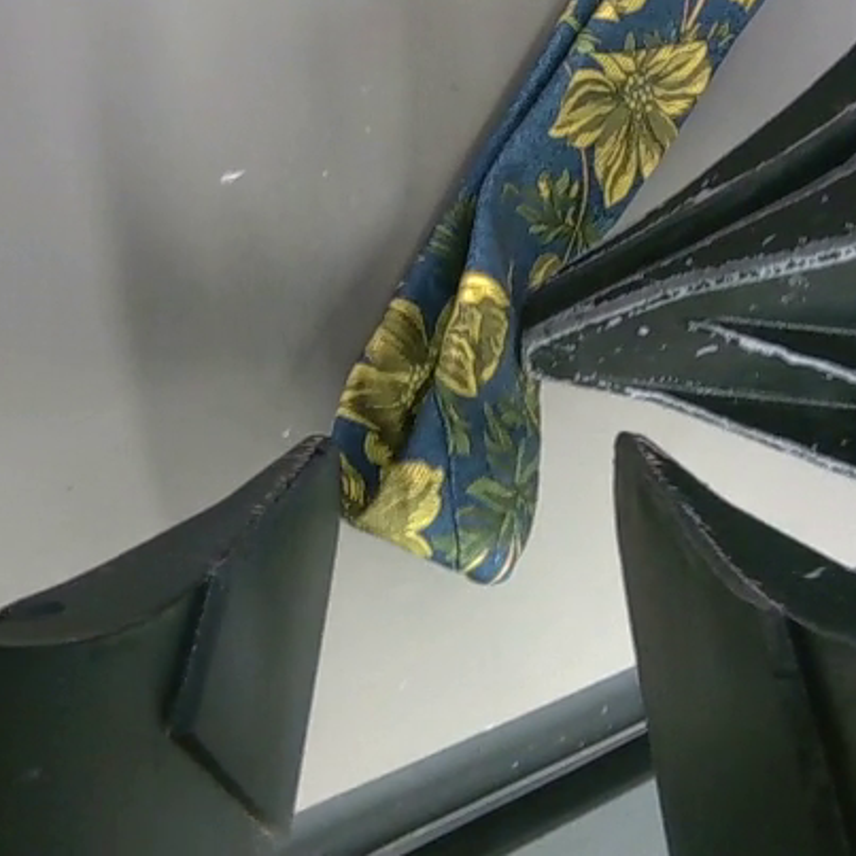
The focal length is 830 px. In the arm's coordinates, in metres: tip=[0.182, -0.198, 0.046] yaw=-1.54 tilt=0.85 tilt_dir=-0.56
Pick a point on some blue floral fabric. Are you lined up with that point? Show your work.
Blue floral fabric: at (438, 419)
Going straight down, the gripper lands at: (457, 445)
Gap right in the image ≈ -0.002 m
Gap up in the image ≈ 0.004 m
Image right, in the arm's axes = (cos(yaw), sin(yaw)) = (cos(-1.54), sin(-1.54)) = (0.031, -1.000)
Image up, in the arm's axes = (-sin(yaw), cos(yaw)) = (1.000, 0.031)
Move = gap right × image right + gap up × image up = -0.002 × (0.031, -1.000) + 0.004 × (1.000, 0.031) = (0.004, 0.002) m
New position = tip + move = (0.182, -0.198) + (0.004, 0.002) = (0.186, -0.196) m
Length of the move = √(0.004² + 0.002²) = 0.004 m
Lined up (within 0.02 m)? 0.004 < 0.02, so yes
